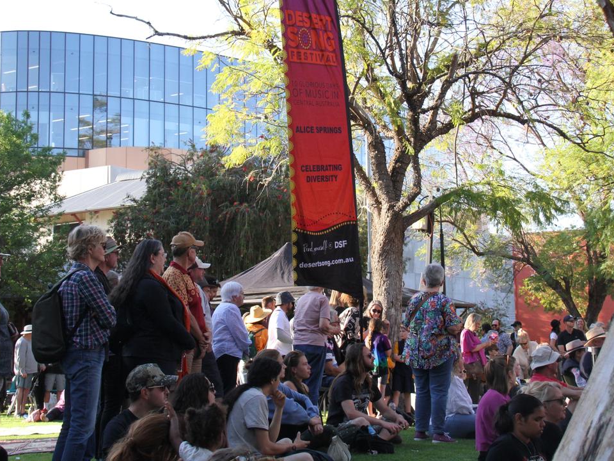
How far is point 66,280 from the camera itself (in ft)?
17.7

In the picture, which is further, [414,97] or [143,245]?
[414,97]

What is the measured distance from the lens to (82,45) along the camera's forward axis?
56764 millimetres

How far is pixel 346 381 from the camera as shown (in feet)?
26.3

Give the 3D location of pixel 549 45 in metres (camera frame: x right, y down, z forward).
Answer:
(4.63, -3.53, 14.47)

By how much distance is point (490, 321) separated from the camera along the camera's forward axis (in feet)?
104

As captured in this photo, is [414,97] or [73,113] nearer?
[414,97]

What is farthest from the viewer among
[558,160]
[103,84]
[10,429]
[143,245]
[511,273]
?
[103,84]

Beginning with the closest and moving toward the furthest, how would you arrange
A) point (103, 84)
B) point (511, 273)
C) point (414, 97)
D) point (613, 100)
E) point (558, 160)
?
point (414, 97) → point (613, 100) → point (558, 160) → point (511, 273) → point (103, 84)

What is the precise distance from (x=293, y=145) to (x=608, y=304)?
39.8 m

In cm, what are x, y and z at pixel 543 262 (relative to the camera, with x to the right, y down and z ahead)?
(931, 127, 2988)

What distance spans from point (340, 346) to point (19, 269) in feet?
73.0

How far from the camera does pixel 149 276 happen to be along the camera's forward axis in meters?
5.93

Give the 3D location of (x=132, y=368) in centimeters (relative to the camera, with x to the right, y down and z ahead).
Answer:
(-137, 108, 595)

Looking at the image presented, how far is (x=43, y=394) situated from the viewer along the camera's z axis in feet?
45.0

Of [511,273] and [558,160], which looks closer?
[558,160]

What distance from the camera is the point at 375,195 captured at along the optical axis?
14788 millimetres

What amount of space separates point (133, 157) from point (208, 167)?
25432 millimetres

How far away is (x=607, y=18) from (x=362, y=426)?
235 inches

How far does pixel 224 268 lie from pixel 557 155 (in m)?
11.6

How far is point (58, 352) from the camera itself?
5.25m

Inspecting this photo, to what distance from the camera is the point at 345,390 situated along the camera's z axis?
801cm

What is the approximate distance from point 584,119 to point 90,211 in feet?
85.7
